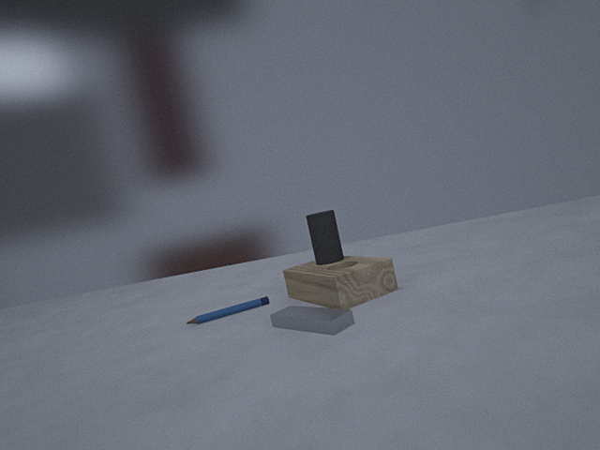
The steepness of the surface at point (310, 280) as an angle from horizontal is 90 deg.
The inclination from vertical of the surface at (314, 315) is 88 deg.
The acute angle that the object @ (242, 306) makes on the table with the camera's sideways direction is 17 deg.
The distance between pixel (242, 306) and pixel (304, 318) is 130 millimetres.
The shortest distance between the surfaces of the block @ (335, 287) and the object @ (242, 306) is 24 millimetres.
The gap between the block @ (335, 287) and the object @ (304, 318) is 23 millimetres.
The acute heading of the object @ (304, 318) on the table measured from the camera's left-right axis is 47 deg.
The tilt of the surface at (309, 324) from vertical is 0 deg.
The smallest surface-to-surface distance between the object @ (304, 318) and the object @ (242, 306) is 74 millimetres.
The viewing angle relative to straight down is 86 deg.
